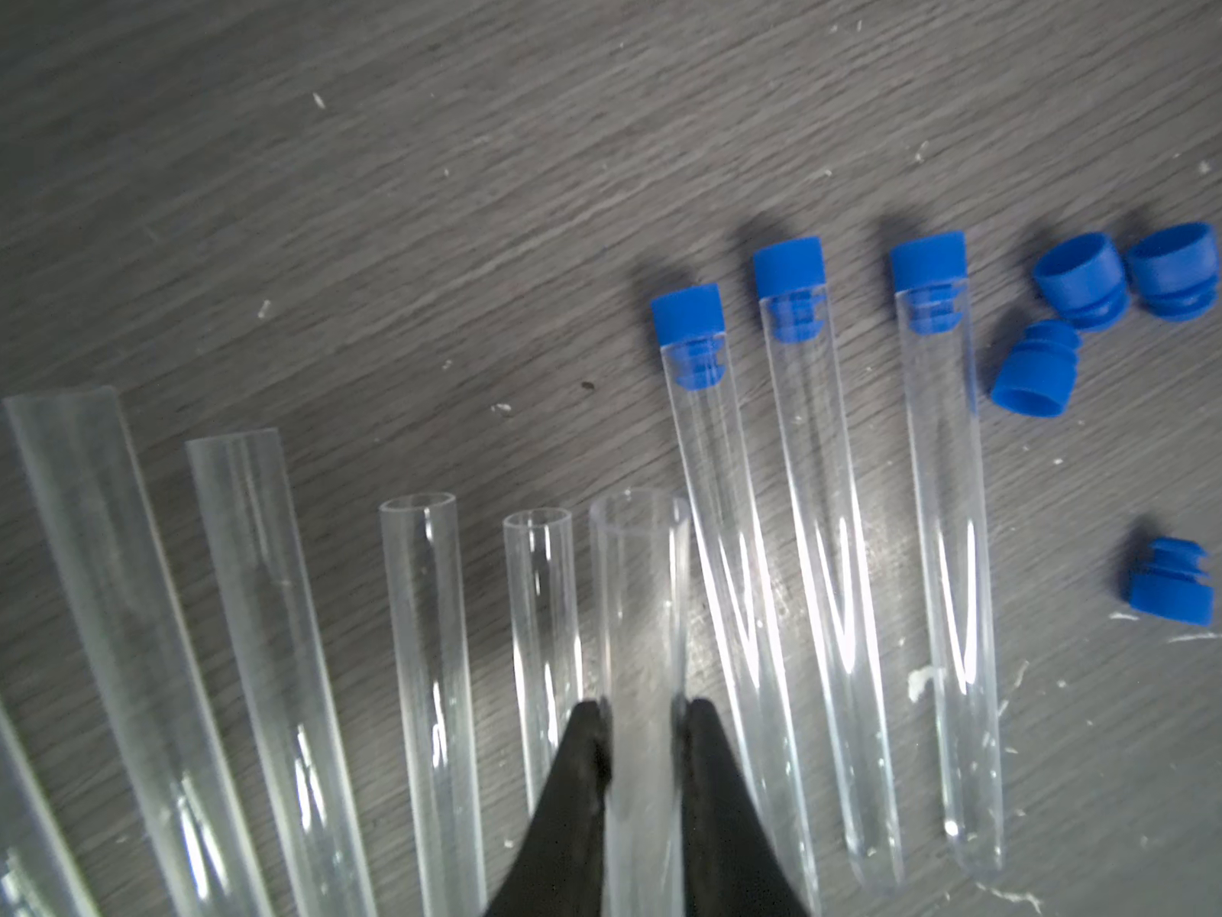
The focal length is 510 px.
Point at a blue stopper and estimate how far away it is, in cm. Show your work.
Location: (1081, 269)
Edges: (1064, 242), (1106, 327)
Size in the image = √((1106 − 1064)² + (327 − 242)²) = 95 px
True size ≈ 2.2 cm
Depth = focal length × true size / size in the image = 510 × 2.2 / 95 = 11.8 cm
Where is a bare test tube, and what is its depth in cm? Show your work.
Location: (82, 472)
Edges: (92, 672), (188, 641)
Size in the image = √((188 − 92)² + (672 − 641)²) = 101 px
True size ≈ 2.1 cm
Depth = focal length × true size / size in the image = 510 × 2.1 / 101 = 10.6 cm
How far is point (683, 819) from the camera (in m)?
0.069
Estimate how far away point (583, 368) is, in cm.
12.1
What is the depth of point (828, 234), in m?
0.125
